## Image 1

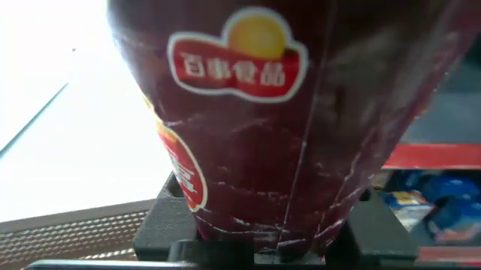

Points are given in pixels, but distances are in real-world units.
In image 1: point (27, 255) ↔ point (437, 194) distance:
0.879 m.
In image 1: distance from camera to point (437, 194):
0.639 m.
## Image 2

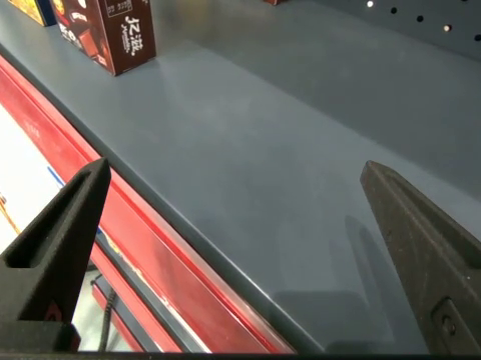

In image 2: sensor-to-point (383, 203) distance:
0.114 m.
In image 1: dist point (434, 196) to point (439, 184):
0.036 m.
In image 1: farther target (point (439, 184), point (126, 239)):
Point (439, 184).
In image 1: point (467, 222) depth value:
0.610 m.
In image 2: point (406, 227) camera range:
0.100 m.
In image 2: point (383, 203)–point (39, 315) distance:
0.104 m.
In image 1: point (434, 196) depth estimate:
0.641 m.
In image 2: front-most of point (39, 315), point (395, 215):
Point (39, 315).
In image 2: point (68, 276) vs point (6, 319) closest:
Point (6, 319).
